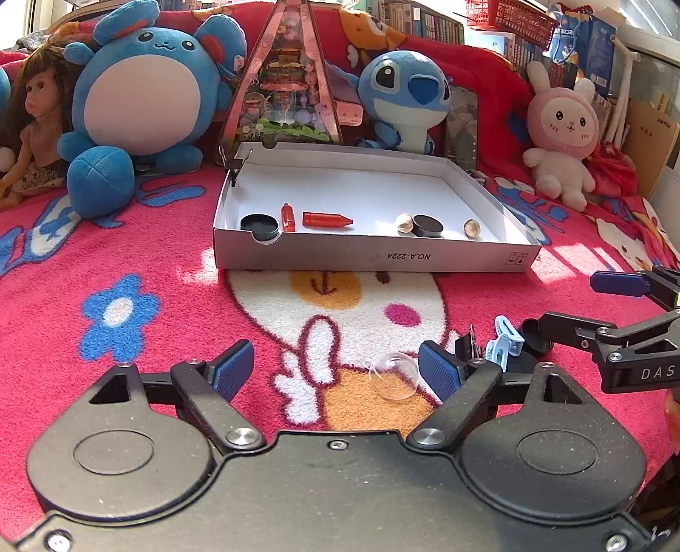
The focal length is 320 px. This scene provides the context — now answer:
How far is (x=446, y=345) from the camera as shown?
205 mm

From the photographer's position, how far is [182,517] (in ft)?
0.112

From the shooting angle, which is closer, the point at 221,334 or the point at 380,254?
the point at 221,334

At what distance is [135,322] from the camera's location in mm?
176

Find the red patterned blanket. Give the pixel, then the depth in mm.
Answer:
[127,263], 215 mm

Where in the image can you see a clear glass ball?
[392,375]

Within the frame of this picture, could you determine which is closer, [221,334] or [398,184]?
[221,334]

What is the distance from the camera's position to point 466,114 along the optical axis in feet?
1.664

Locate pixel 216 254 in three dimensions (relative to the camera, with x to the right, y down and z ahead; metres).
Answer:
(-0.088, -0.009, 0.218)

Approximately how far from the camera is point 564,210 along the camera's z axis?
46.7 centimetres

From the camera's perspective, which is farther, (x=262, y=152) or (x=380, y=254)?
(x=262, y=152)

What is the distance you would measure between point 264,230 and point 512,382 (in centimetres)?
22.6

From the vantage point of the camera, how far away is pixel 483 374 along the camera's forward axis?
8.8 cm

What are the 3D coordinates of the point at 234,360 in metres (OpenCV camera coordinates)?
(-0.040, 0.037, 0.116)

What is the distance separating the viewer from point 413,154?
1.411ft

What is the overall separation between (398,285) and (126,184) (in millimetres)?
281

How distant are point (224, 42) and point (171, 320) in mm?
357

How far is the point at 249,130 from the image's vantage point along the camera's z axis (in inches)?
15.24

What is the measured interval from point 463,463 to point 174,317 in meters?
0.191

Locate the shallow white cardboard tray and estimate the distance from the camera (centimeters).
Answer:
(373, 257), 24.2 centimeters
